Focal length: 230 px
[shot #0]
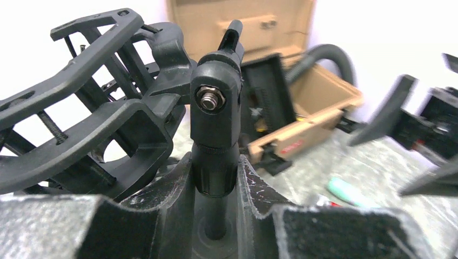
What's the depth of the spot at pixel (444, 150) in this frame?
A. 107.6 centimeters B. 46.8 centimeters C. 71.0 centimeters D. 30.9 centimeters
D. 30.9 centimeters

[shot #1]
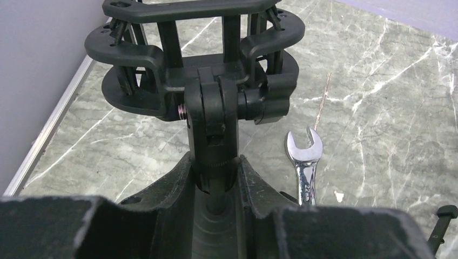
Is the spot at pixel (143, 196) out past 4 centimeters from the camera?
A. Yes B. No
A. Yes

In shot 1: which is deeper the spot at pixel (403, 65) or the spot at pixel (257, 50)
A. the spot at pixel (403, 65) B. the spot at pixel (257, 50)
A. the spot at pixel (403, 65)

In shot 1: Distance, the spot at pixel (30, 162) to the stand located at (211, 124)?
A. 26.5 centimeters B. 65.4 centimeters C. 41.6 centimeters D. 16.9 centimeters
A. 26.5 centimeters

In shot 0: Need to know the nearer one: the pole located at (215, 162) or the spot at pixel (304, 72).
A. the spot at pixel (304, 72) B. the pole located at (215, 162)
B. the pole located at (215, 162)

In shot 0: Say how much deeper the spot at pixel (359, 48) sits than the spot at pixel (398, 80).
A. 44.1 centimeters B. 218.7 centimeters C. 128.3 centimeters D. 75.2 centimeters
A. 44.1 centimeters

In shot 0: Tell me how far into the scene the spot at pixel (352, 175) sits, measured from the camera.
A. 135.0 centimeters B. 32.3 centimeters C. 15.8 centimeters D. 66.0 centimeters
D. 66.0 centimeters

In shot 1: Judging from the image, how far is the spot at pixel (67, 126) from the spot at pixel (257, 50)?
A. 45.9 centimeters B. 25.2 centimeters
B. 25.2 centimeters

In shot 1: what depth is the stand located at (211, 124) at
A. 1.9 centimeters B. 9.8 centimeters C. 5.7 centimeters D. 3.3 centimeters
B. 9.8 centimeters

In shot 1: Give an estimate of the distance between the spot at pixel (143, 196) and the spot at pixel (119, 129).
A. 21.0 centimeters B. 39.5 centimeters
A. 21.0 centimeters

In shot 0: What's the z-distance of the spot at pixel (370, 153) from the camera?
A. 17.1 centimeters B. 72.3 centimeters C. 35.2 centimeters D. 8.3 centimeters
B. 72.3 centimeters

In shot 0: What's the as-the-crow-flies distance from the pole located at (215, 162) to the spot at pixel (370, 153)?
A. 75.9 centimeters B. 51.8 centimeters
A. 75.9 centimeters

